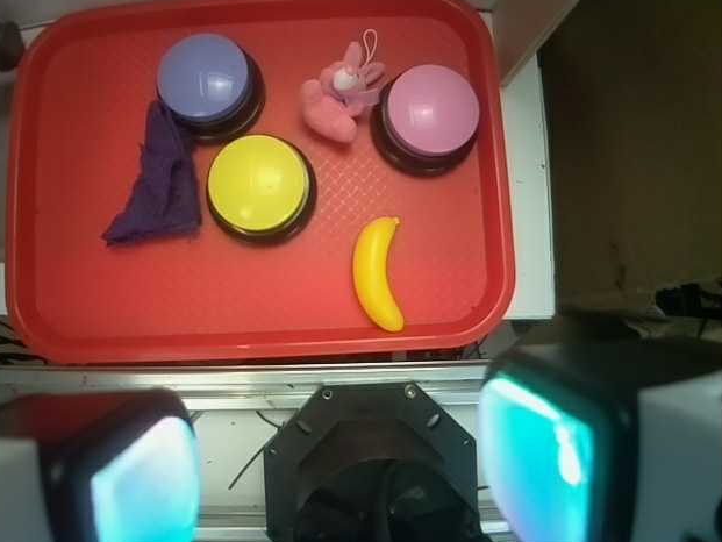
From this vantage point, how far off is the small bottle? I can't see the small bottle here.
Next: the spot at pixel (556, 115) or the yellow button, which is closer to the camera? The yellow button.
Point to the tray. (57, 315)
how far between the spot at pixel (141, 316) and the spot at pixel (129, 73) approx 21 centimeters
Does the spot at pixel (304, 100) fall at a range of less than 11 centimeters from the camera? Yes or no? no
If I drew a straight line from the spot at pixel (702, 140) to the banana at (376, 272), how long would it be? roughly 24 centimeters
